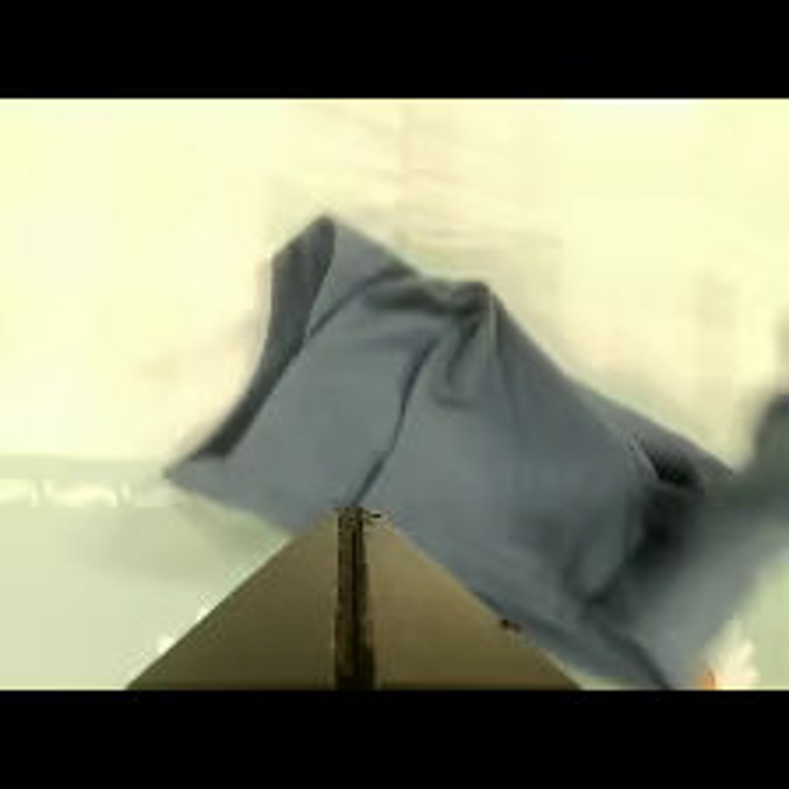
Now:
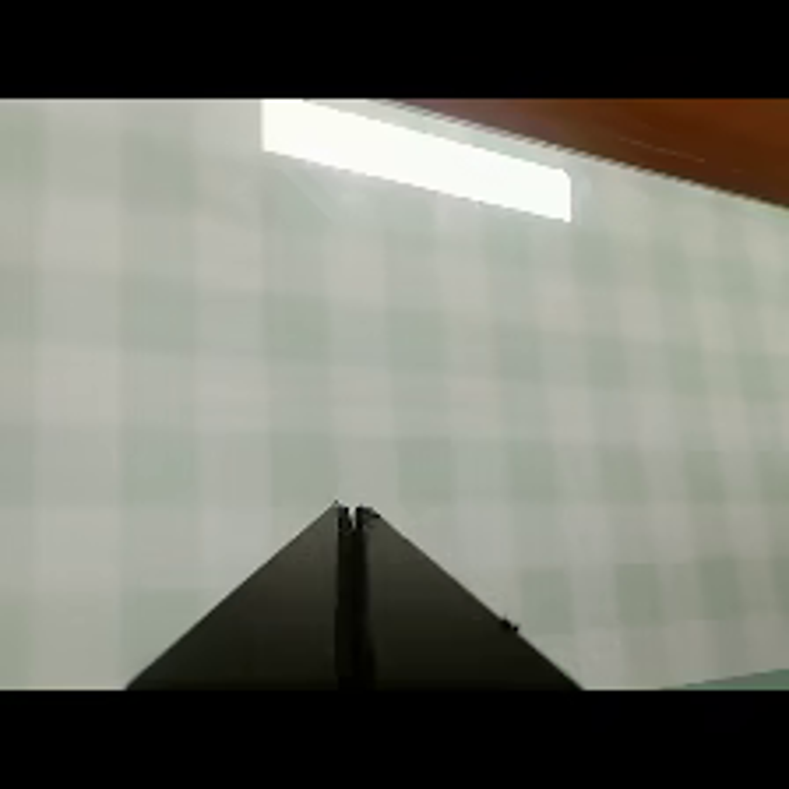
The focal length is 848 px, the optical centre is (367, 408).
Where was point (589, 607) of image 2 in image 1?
[658, 401]
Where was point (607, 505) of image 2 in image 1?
[686, 313]
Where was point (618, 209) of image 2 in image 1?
out of view
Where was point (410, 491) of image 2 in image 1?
[508, 267]
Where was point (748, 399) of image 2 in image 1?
out of view
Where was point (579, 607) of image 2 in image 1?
[649, 399]
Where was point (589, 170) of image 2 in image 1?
out of view
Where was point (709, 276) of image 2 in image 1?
out of view
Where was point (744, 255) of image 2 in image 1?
out of view
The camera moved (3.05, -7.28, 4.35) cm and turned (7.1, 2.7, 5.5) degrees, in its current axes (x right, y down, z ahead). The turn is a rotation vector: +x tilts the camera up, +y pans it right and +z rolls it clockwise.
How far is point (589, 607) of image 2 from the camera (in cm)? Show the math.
Same point in image 1: (658, 401)
Lens distortion: small
Without the rotation = (658, 401) rotated by (-7.1, -2.7, -5.5) degrees = (618, 480)
Parallax in y = 480 - 607 = -127 px
Pixels from centre = 480 - 408 = 72 px
Depth = (focal length * move down - pixels from centre * move ahead) / parallax = (848 * (-7.28) - 72 * 4.35) / (-127) = (-6173.44 - 313.2) / (-127) = -6486.64 / (-127) = 51.1 cm
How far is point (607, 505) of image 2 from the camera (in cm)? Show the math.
Same point in image 1: (686, 313)
Lens distortion: small
Without the rotation = (686, 313) rotated by (-7.1, -2.7, -5.5) degrees = (633, 392)
Parallax in y = 392 - 505 = -113 px
Pixels from centre = 392 - 408 = -16 px
Depth = (focal length * move down - pixels from centre * move ahead) / parallax = (848 * (-7.28) - (-16) * 4.35) / (-113) = (-6173.44 - (-69.6)) / (-113) = -6103.84 / (-113) = 54.0 cm
